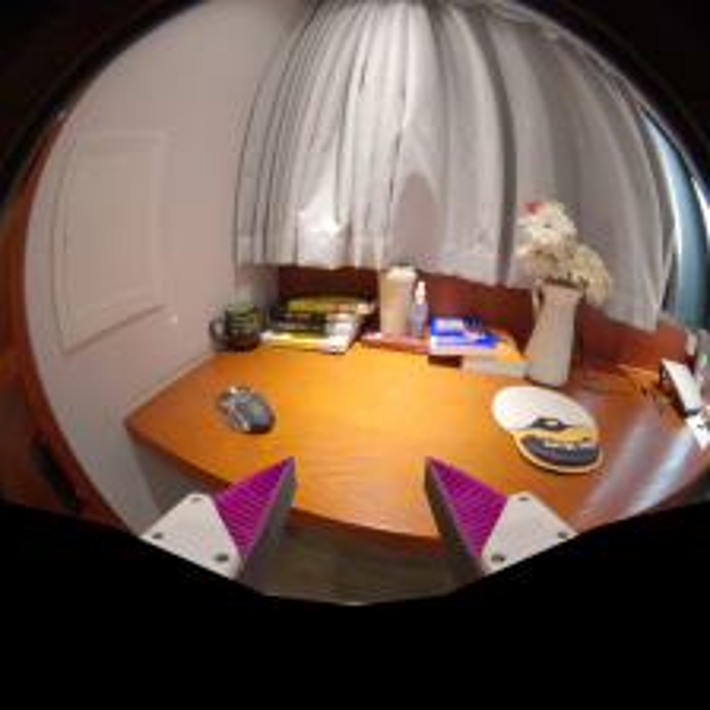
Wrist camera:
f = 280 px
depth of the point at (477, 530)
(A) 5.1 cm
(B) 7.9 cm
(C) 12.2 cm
(B)
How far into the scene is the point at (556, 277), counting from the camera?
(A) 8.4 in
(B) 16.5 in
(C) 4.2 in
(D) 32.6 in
(B)
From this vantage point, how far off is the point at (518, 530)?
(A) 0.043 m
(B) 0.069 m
(B)
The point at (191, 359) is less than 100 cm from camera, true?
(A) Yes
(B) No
(A)
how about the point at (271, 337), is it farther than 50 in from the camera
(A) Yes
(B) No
(B)
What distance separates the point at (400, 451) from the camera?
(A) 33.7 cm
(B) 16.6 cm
(A)
